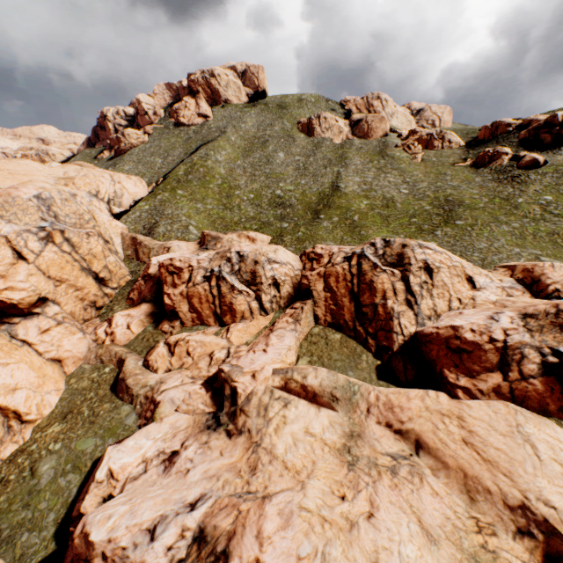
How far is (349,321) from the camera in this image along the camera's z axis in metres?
28.0

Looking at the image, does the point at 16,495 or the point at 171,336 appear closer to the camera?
the point at 16,495

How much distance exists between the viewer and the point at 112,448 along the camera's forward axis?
20125 mm

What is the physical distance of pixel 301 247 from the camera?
43.2 meters

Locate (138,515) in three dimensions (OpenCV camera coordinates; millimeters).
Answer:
(-7074, 11557, 13930)

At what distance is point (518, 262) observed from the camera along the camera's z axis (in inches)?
1235

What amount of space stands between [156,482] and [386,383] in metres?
17.8

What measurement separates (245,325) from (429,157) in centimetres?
5924

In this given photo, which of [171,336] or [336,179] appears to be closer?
[171,336]

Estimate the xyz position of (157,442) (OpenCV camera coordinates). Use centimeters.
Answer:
(-902, 1163, 2039)

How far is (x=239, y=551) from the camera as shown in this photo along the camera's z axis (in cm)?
1124

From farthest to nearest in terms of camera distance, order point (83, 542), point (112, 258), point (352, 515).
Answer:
point (112, 258) > point (83, 542) > point (352, 515)

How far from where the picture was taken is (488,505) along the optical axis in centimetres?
1460

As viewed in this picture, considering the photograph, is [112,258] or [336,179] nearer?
[112,258]

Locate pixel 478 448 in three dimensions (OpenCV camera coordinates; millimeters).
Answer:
(11590, 9827, 16594)

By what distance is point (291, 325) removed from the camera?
1136 inches

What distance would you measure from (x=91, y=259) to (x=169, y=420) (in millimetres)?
24793

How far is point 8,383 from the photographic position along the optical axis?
2484 cm

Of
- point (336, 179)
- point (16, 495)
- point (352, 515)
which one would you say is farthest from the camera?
point (336, 179)

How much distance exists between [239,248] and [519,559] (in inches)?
1249

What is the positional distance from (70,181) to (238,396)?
48.0 metres

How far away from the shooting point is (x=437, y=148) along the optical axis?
6712cm

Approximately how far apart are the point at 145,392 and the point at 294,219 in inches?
1417
